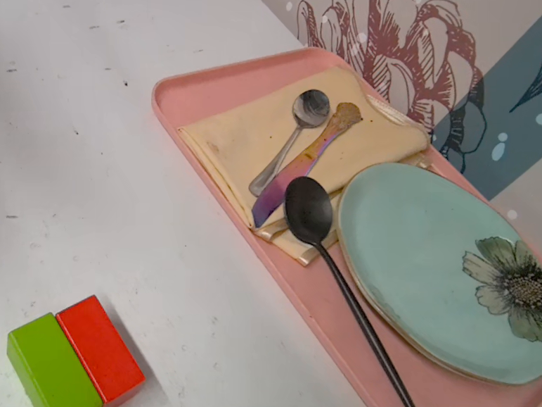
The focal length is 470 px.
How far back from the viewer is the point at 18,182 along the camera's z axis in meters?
0.33

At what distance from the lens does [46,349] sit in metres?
0.24

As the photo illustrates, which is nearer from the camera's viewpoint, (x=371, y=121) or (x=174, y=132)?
(x=174, y=132)

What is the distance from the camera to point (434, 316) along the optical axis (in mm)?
428

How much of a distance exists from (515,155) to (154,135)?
34.4 cm

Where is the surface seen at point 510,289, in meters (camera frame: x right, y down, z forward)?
(0.192, 0.073, 0.490)

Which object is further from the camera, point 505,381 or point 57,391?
point 505,381

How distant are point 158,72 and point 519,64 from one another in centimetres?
32.8

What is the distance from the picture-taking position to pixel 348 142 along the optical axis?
0.53 meters

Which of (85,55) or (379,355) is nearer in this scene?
(379,355)

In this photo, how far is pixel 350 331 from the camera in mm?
393

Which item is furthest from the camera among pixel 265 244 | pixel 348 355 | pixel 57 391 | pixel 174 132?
pixel 174 132

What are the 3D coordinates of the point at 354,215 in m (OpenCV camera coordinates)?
(0.064, 0.012, 0.451)

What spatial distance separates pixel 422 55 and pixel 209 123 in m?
0.26

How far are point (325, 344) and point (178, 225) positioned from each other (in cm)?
13.7

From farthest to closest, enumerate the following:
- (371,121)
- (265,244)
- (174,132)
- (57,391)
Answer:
(371,121)
(174,132)
(265,244)
(57,391)

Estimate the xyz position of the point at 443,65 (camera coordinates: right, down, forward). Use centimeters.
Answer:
(15.9, -12.5, 57.8)

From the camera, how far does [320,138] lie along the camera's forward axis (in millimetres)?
517

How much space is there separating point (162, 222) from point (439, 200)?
0.27 metres

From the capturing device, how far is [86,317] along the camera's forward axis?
26.4 centimetres

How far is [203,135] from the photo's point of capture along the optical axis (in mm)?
419

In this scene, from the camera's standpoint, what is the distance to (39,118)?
0.38 m
